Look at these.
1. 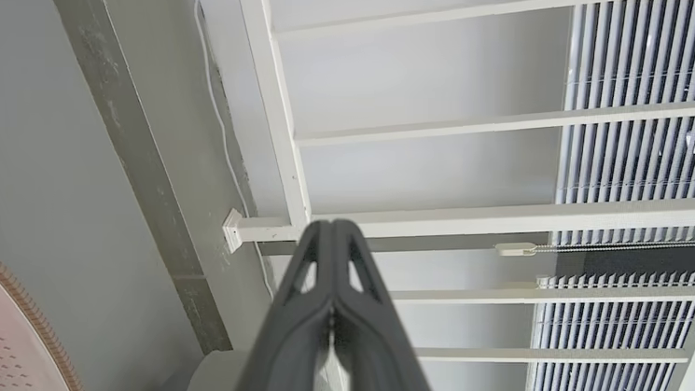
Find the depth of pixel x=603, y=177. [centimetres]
86.4
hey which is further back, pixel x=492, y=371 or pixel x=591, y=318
pixel x=492, y=371
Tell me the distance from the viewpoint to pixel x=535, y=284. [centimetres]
106.1
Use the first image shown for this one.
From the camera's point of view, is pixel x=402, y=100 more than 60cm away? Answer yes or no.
Yes
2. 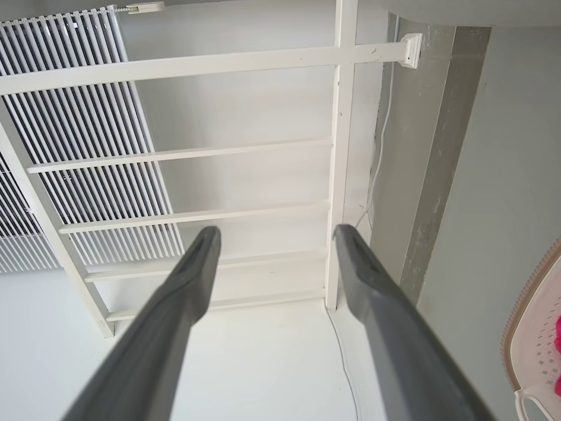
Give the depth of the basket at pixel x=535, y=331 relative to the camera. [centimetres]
38.7
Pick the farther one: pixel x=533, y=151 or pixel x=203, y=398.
pixel x=203, y=398
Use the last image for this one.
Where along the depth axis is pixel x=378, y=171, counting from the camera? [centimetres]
90.0
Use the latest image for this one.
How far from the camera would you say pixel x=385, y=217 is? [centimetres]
92.7
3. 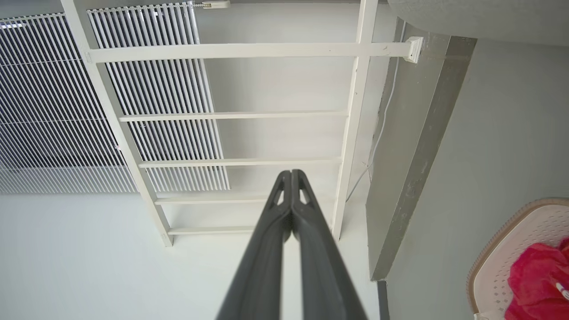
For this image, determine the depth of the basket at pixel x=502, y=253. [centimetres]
33.9
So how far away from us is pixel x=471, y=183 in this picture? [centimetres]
54.0
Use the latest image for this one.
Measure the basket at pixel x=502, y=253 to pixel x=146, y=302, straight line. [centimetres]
131.6
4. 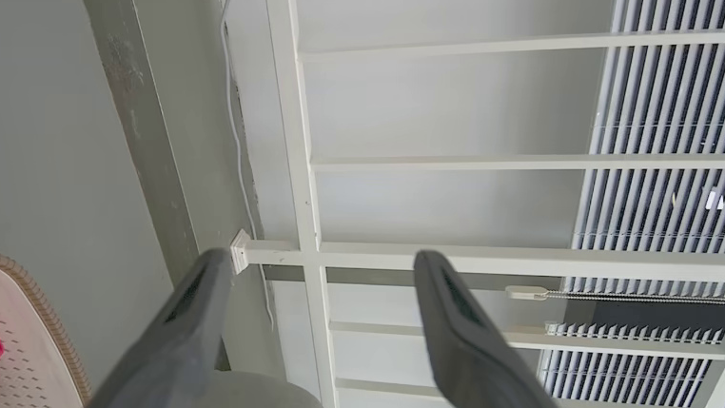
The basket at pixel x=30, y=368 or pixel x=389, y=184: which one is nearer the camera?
basket at pixel x=30, y=368
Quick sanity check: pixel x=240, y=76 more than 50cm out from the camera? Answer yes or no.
Yes
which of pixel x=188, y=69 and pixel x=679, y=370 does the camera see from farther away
pixel x=679, y=370
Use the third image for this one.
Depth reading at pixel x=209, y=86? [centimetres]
75.9
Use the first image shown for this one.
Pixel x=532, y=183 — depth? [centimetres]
109.5
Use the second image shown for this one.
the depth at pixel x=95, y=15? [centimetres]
63.7
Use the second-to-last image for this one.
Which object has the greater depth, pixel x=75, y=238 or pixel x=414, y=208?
pixel x=75, y=238
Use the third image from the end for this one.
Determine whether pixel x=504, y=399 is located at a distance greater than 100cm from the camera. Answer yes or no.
No
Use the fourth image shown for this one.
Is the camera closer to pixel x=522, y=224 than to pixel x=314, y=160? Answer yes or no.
No
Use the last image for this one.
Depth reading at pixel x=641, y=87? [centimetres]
75.7
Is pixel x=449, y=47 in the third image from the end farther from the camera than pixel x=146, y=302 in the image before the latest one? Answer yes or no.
No
